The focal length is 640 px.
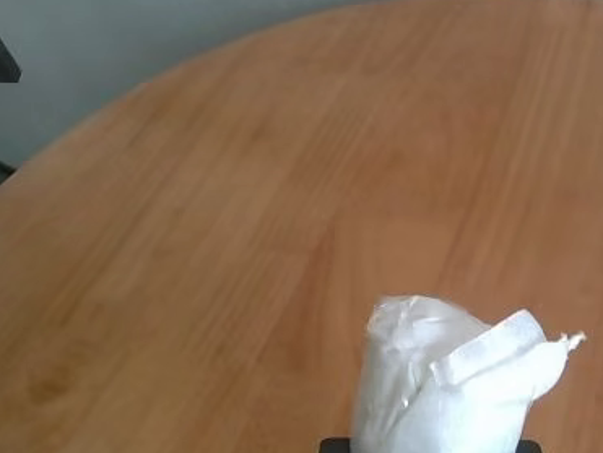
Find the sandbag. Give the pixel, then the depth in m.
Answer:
(441, 437), 0.135 m

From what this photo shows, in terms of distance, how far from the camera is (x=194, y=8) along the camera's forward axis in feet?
2.608

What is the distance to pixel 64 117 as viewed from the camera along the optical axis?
1.369 meters

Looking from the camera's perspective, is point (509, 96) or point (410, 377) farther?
point (509, 96)

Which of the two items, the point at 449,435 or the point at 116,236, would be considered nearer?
the point at 449,435

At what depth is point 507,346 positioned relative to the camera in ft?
0.453

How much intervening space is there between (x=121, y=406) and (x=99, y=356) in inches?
1.58

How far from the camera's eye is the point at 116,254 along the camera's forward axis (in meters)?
0.418

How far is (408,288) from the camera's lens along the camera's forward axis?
323 millimetres

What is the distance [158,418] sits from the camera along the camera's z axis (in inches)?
12.51

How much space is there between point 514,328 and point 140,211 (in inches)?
13.36

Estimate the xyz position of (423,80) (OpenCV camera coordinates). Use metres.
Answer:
(0.085, -0.100, 0.446)

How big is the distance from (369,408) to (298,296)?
0.198m

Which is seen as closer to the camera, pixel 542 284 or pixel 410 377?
pixel 410 377

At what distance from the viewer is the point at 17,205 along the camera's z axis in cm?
49.3

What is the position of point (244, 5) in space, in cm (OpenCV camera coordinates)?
(-5.8, -23.6, 73.0)

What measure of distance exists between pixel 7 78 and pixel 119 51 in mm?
777

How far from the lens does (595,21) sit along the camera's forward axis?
0.430 meters
